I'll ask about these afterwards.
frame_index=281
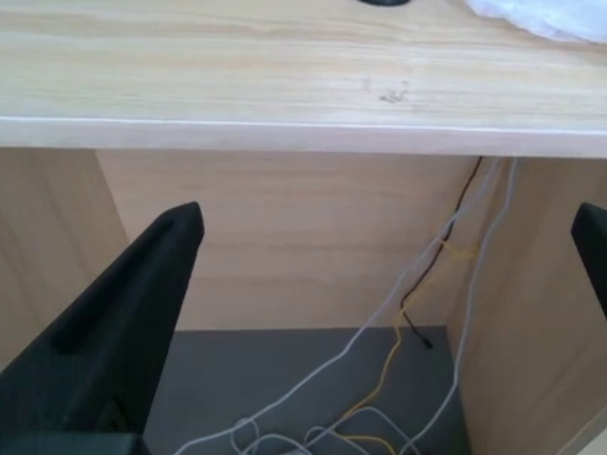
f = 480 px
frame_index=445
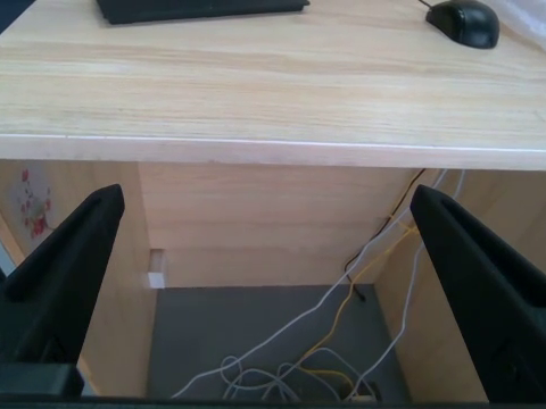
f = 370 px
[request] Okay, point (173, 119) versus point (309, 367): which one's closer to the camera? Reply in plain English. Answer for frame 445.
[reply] Between point (173, 119) and point (309, 367), the one more in the foreground is point (173, 119).
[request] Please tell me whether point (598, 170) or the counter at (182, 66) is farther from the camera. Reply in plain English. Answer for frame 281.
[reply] Checking point (598, 170) against the counter at (182, 66), the farther from the camera turns out to be point (598, 170).
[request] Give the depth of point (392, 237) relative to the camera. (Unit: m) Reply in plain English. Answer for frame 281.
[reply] The camera sees point (392, 237) at a depth of 1.006 m.
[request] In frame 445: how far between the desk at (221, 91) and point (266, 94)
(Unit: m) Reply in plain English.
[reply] distance from the desk at (221, 91) to point (266, 94) is roughly 0.035 m
